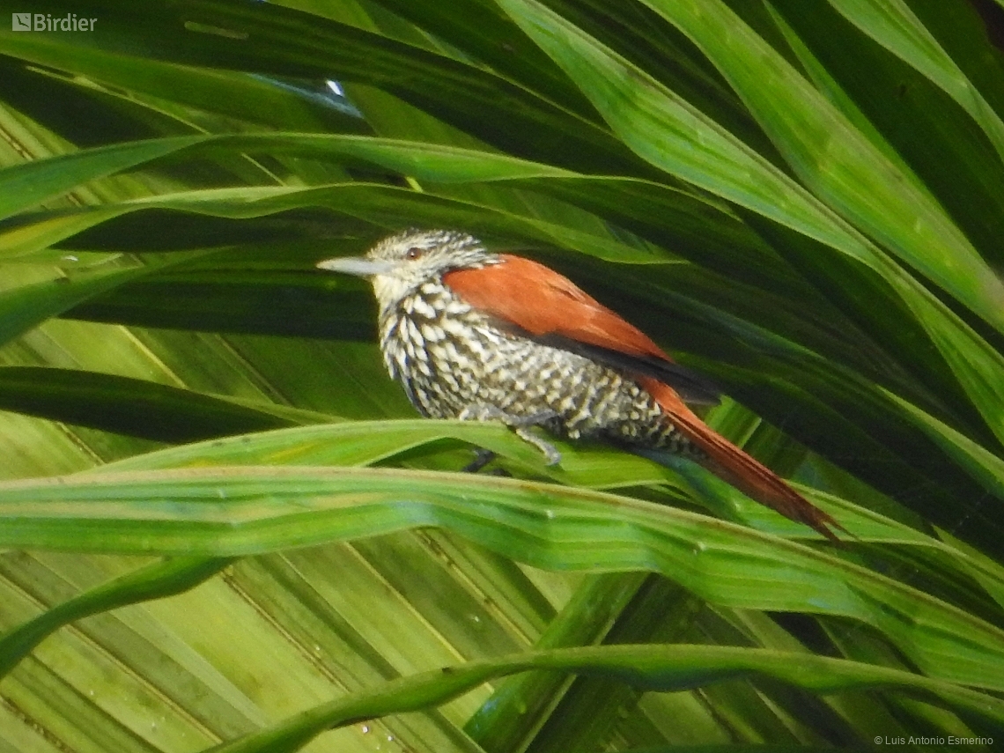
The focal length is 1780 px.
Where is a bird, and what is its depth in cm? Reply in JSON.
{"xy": [542, 360], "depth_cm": 58.2}
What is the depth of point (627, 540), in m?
0.452
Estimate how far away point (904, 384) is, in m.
0.538
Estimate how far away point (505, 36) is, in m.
0.526
